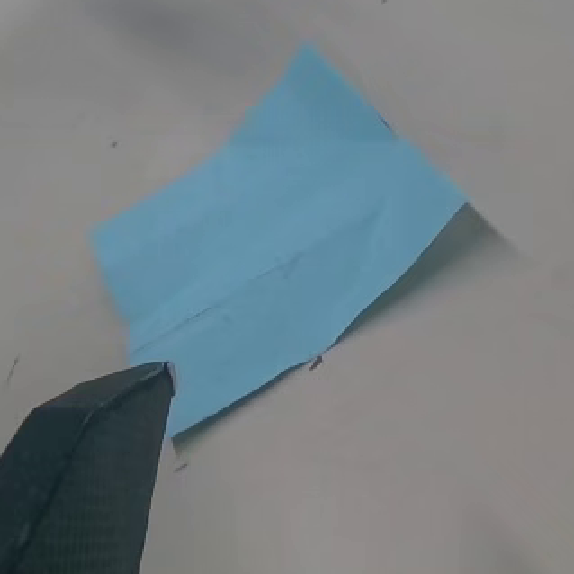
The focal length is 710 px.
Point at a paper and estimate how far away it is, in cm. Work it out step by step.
Position in the image: (238, 272)
Edge pixels: (129, 358), (391, 133)
Size in the image = √((391 − 129)² + (358 − 133)²) = 345 px
Real size ≈ 14.3 cm
Distance from the camera = focal length × real size / size in the image = 710 × 14.3 / 345 = 29.4 cm
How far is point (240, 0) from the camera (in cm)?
40.8
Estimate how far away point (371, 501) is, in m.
0.216
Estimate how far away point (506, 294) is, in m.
0.240
